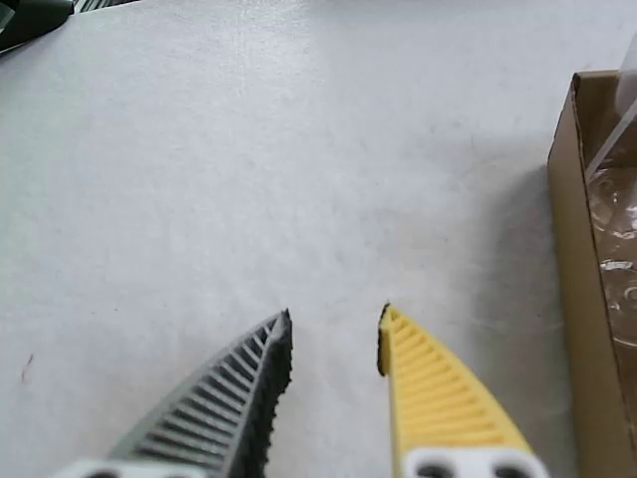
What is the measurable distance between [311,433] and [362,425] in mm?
21

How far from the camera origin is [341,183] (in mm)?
248

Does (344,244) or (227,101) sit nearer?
(344,244)

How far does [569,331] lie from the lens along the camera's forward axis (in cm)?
17.7

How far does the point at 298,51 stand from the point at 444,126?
0.130 metres

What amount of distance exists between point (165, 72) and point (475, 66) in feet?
0.724

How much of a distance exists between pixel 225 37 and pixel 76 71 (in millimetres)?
124

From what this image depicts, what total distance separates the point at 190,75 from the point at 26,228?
0.152 meters

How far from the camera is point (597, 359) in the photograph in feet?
0.471

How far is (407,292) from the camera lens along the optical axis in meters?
0.205

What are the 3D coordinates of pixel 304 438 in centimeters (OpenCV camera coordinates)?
(-0.6, 7.8, 17.8)

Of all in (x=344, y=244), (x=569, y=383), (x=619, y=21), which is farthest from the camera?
(x=619, y=21)

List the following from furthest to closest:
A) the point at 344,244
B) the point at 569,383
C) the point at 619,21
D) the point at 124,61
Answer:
the point at 124,61, the point at 619,21, the point at 344,244, the point at 569,383

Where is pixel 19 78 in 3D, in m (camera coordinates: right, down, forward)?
(-0.248, -0.134, 0.371)

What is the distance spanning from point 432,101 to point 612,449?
20.4 cm

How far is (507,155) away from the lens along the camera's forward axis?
0.784 ft

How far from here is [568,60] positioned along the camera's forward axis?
27.2 cm

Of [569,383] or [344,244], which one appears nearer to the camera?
[569,383]

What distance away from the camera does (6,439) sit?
0.649ft

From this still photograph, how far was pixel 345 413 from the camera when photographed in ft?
0.592

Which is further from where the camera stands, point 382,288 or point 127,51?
point 127,51

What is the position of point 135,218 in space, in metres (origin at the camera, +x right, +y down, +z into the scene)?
(-0.106, -0.012, 0.259)

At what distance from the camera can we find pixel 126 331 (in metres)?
0.218
